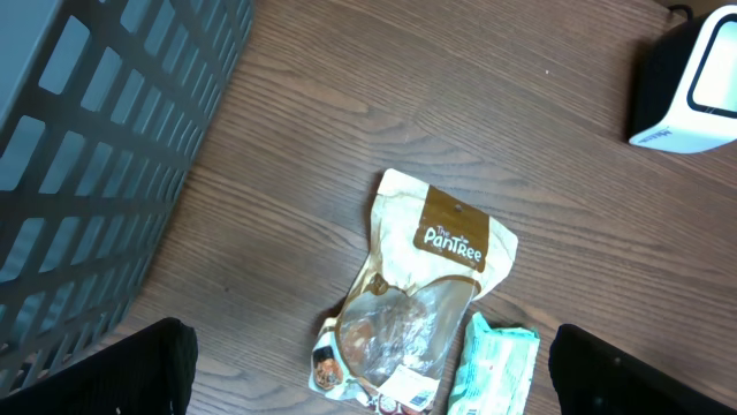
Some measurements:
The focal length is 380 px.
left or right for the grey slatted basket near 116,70 left
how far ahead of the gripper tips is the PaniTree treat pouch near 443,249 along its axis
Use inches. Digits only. 8.3
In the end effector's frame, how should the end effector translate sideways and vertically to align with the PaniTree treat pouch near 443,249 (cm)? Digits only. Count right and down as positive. (+6.5, +10.6)
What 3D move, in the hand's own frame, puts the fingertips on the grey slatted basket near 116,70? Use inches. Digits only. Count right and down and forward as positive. (-4.4, -2.2, +4.1)
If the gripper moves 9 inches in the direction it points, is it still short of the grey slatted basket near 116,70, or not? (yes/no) No
